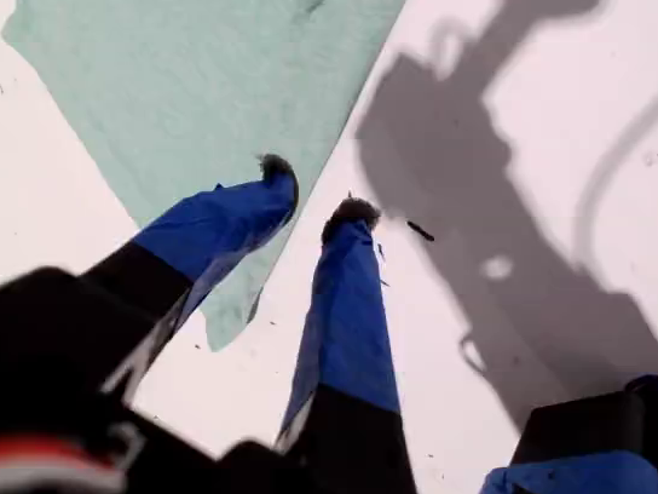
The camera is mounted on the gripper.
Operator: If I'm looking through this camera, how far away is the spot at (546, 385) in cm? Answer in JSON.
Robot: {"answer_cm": 26.0}
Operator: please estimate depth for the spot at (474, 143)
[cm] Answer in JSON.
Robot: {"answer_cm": 25.0}
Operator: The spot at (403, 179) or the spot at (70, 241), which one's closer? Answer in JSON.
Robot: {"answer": "spot at (403, 179)"}
